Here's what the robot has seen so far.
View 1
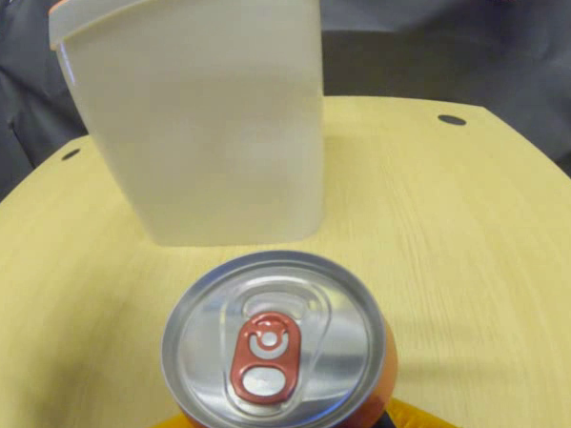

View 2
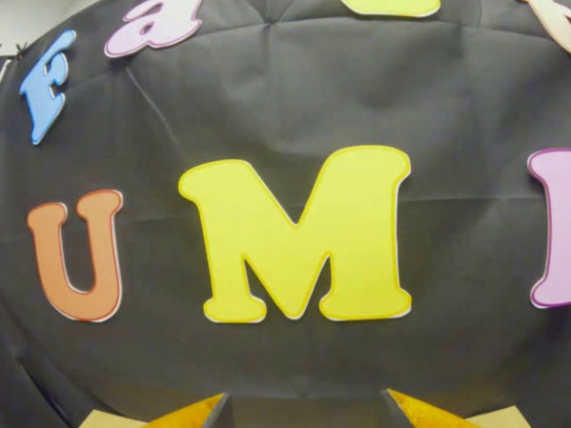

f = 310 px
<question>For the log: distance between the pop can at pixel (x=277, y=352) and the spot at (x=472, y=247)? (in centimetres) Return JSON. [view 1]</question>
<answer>{"result_cm": 23.1}</answer>
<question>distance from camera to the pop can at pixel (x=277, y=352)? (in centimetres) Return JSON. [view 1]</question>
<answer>{"result_cm": 8.1}</answer>
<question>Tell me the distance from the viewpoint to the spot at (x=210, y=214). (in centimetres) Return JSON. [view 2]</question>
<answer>{"result_cm": 47.3}</answer>
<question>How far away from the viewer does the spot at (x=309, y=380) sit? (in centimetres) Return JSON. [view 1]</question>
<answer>{"result_cm": 7.4}</answer>
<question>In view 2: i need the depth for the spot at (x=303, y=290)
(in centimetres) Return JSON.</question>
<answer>{"result_cm": 45.1}</answer>
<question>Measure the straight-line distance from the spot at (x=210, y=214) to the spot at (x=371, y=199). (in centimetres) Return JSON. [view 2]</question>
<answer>{"result_cm": 24.7}</answer>
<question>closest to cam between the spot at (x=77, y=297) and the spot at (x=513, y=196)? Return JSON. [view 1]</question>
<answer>{"result": "spot at (x=77, y=297)"}</answer>
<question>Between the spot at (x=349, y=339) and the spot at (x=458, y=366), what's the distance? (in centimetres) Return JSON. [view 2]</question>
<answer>{"result_cm": 21.5}</answer>
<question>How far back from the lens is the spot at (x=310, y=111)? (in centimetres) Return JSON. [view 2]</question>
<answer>{"result_cm": 44.2}</answer>
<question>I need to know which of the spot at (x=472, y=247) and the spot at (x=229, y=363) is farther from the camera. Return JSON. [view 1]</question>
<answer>{"result": "spot at (x=472, y=247)"}</answer>
